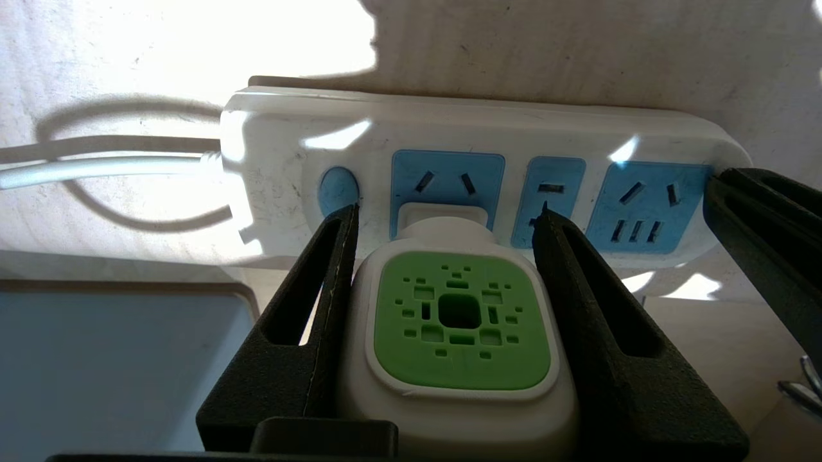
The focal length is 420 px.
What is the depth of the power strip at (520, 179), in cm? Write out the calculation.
Physical span: about 15.3 cm
Opposite edges: (229, 170), (704, 185)
Apparent span = sqrt((704 - 229)^2 + (185 - 170)^2) = 475 px
Depth = focal length * physical span / apparent span = 420 * 15.3 / 475 = 13.5 cm
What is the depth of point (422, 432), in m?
0.066
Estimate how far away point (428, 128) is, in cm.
12.6
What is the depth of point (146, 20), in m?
0.140
